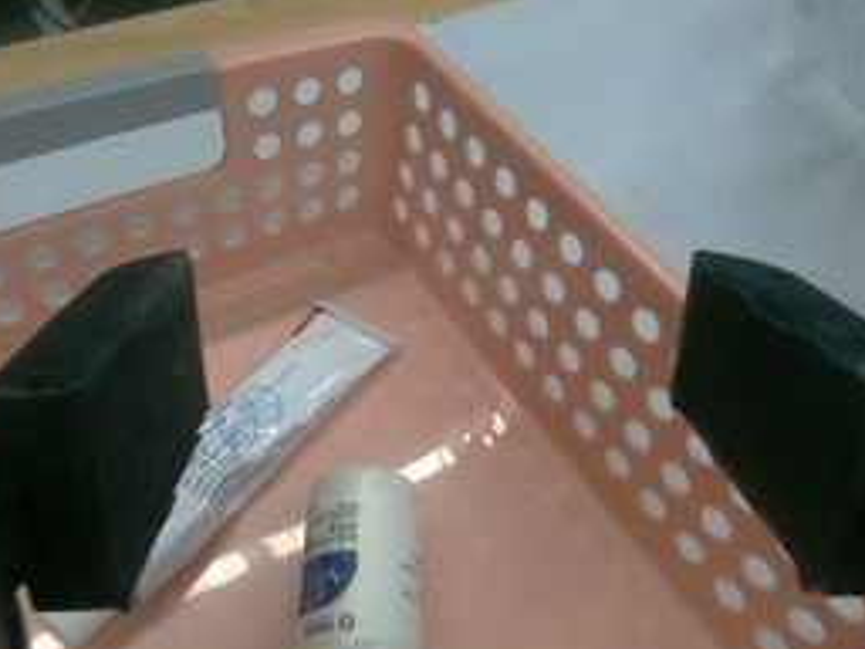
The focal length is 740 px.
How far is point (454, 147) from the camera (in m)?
0.229
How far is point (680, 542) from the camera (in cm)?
20.4
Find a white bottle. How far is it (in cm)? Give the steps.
Pixel: (356, 593)
Endpoints: (302, 610), (420, 610)
Size in the image = 420 - 302 = 118 px
Real size ≈ 2.9 cm
Distance = focal length × real size / size in the image = 740 × 2.9 / 118 = 18.2 cm
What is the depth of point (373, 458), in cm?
23.2
